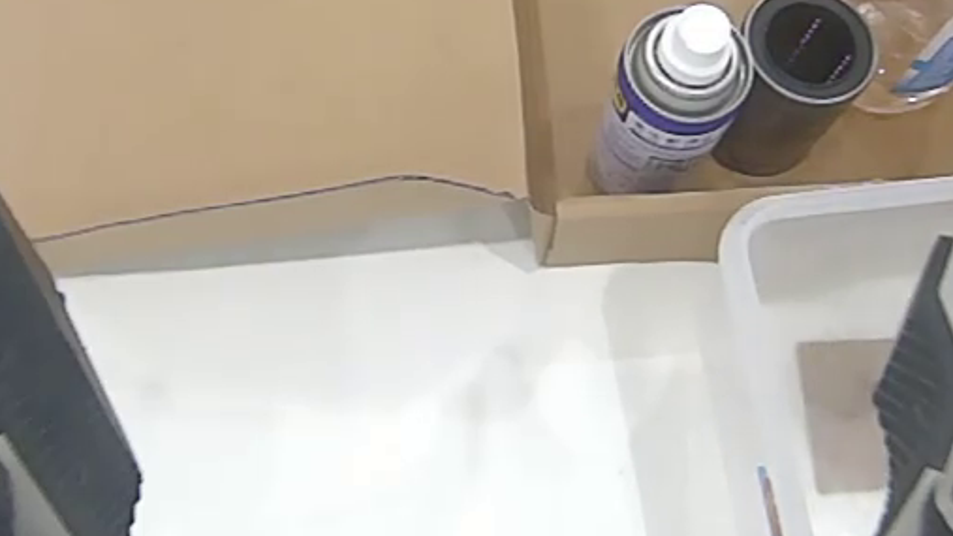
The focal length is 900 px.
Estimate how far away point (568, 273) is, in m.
0.373
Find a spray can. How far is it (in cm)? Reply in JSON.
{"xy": [687, 61], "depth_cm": 28.9}
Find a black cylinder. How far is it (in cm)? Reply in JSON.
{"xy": [812, 47], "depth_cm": 34.0}
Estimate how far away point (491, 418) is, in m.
0.353
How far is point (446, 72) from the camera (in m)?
0.337
